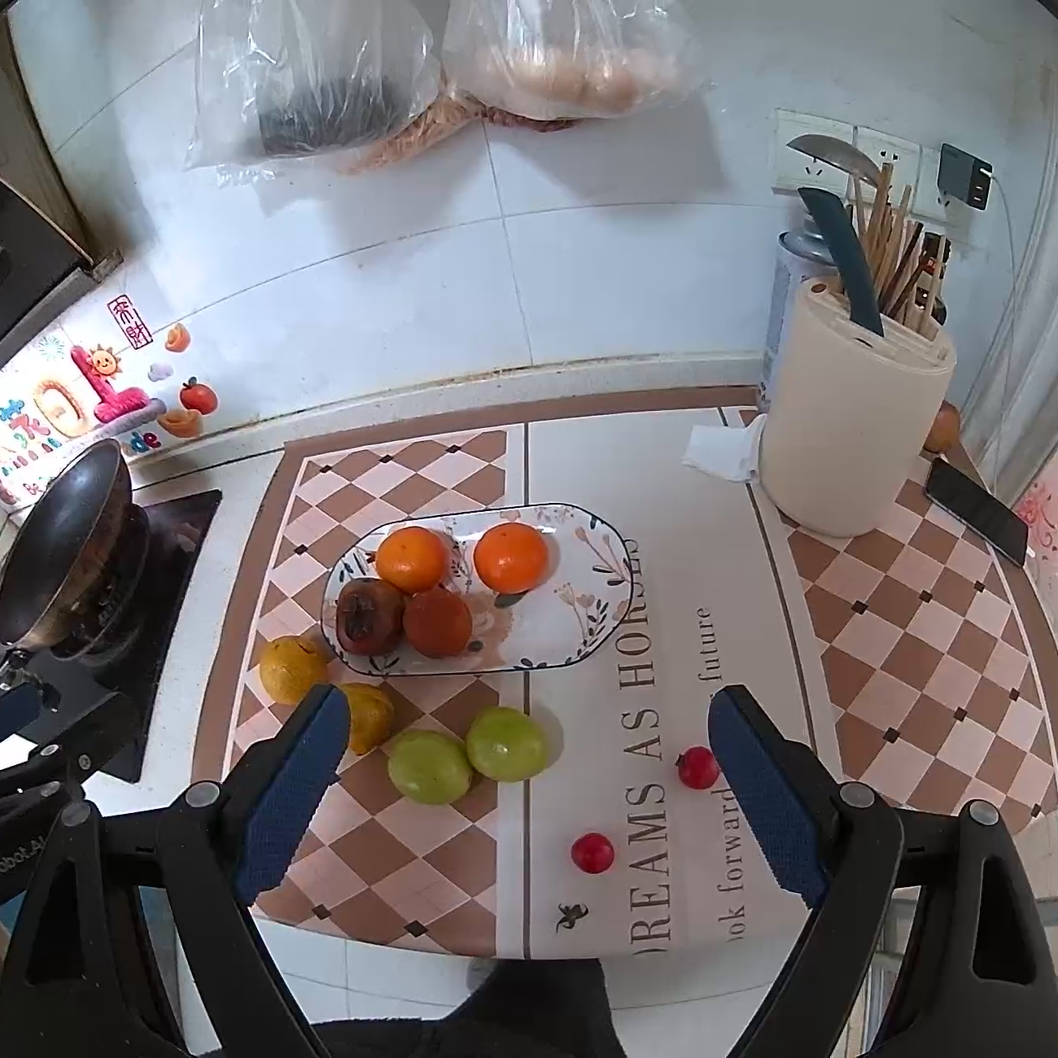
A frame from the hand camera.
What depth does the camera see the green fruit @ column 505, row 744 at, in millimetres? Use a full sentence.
The green fruit @ column 505, row 744 sits 331 mm from the camera.

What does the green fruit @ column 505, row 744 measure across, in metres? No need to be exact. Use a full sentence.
The green fruit @ column 505, row 744 measures 0.06 m across.

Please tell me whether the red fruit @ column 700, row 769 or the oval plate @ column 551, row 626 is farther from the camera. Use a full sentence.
Comparing the oval plate @ column 551, row 626 and the red fruit @ column 700, row 769, the more distant object is the oval plate.

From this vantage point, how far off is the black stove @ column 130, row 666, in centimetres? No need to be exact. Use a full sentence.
The depth of the black stove @ column 130, row 666 is 46 cm.

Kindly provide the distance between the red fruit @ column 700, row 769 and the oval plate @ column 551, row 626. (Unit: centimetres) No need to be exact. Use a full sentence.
The straight-line distance between the red fruit @ column 700, row 769 and the oval plate @ column 551, row 626 is 17 cm.

